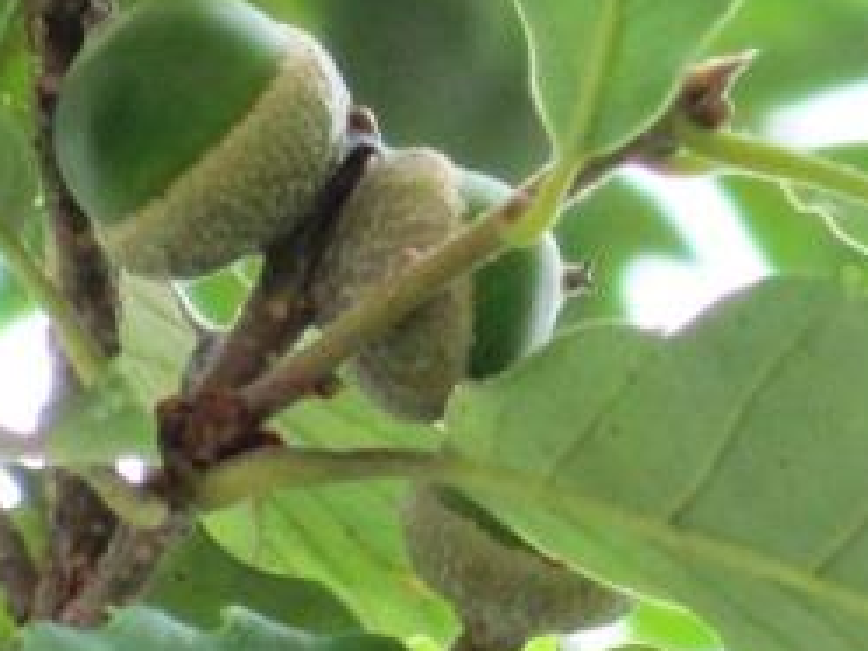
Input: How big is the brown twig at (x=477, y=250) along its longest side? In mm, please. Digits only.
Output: 37
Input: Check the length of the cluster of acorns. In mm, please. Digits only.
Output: 48
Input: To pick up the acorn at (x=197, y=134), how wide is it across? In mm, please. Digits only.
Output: 18
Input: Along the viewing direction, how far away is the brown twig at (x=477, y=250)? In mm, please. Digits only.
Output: 314
